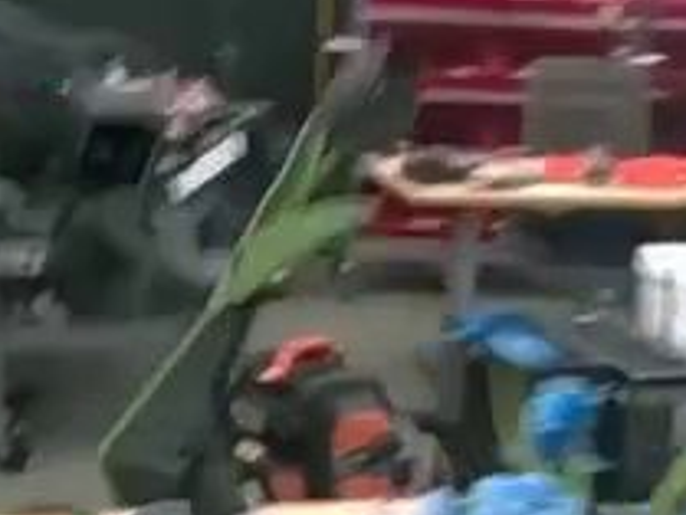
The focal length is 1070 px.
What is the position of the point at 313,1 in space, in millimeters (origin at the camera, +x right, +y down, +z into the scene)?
(-120, -978, 4199)

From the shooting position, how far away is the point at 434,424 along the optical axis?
2752mm

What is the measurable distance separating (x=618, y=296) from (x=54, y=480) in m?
1.994

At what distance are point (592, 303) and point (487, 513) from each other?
336.5 cm

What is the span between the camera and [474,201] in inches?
127.63

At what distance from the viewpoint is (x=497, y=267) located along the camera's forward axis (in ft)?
12.332

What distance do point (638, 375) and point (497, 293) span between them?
137.0 cm

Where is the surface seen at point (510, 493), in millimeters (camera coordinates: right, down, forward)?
(54, 77, 344)

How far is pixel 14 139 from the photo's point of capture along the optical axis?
0.564 meters

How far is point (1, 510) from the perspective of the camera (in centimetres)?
257.5

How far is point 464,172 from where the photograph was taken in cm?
345.9

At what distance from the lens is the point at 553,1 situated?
4.322 meters

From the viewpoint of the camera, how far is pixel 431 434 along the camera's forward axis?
2.736 meters

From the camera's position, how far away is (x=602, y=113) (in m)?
3.816

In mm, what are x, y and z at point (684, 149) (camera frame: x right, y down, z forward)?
(1342, -418, 4318)
